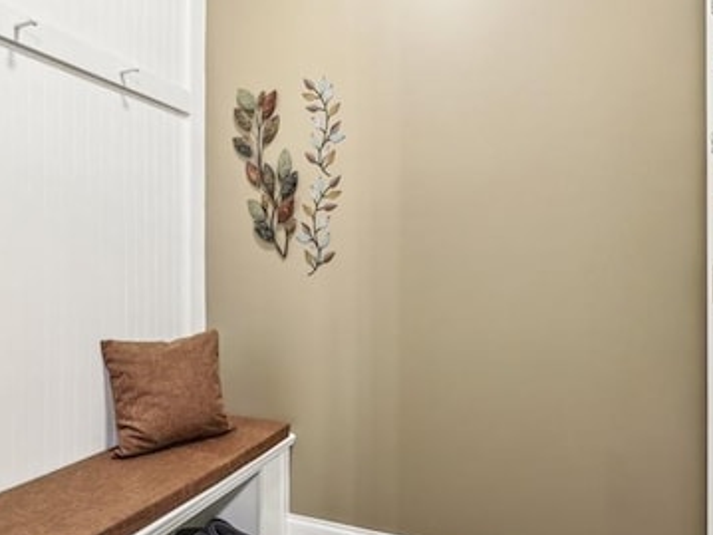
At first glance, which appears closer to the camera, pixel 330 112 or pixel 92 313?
pixel 92 313

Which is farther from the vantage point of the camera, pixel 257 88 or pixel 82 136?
pixel 257 88

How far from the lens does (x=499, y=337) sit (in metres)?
1.91

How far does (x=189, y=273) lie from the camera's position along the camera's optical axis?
2.25 m

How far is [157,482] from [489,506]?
1.09 meters

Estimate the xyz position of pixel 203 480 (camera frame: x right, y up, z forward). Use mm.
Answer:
(-458, -633, 1633)

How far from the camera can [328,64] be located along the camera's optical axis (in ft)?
7.00

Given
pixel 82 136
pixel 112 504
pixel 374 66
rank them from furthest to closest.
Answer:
pixel 374 66
pixel 82 136
pixel 112 504

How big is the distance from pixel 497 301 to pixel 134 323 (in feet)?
4.18

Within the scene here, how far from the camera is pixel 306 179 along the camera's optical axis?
216 centimetres

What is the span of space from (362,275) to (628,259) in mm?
872

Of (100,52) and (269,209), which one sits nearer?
(100,52)

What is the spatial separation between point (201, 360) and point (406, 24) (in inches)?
54.8

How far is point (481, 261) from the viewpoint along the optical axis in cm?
193

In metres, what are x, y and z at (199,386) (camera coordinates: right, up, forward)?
(-0.54, -0.41, 1.90)

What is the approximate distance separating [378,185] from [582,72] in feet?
2.45

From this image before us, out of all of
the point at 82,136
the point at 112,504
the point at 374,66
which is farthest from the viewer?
the point at 374,66

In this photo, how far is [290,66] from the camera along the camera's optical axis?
7.18 ft

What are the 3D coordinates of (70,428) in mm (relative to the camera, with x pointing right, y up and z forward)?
(-897, -504, 1700)

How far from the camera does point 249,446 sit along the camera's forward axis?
189 cm

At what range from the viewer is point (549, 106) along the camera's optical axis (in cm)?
185

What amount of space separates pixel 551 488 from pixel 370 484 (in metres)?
0.63

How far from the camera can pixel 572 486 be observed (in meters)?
1.83
